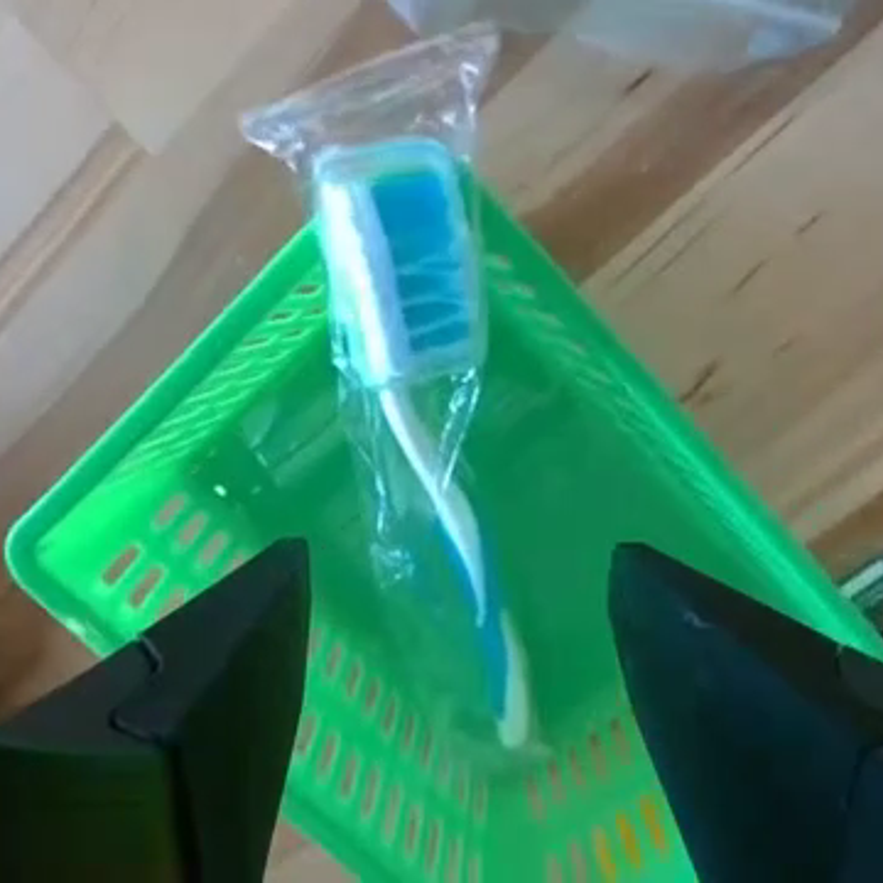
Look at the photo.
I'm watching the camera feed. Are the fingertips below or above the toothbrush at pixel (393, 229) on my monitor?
Below
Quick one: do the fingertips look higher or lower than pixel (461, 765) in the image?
Higher
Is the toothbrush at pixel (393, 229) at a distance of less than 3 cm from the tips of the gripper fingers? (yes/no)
No
